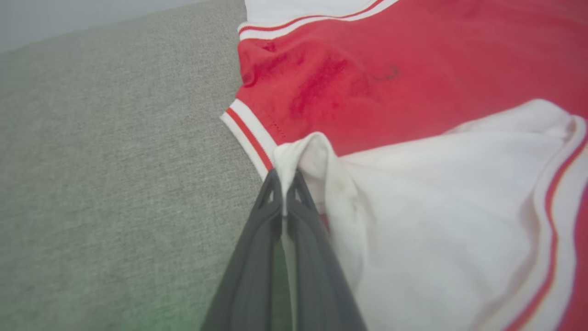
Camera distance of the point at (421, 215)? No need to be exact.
The point at (421, 215) sits about 9 cm away.
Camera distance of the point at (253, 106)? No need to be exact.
The point at (253, 106) sits about 12 cm away.
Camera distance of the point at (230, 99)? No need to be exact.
The point at (230, 99) sits about 13 cm away.
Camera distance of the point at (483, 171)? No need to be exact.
The point at (483, 171) sits about 10 cm away.
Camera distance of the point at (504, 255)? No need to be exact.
The point at (504, 255) sits about 9 cm away.
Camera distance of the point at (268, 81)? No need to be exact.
The point at (268, 81) sits about 13 cm away.
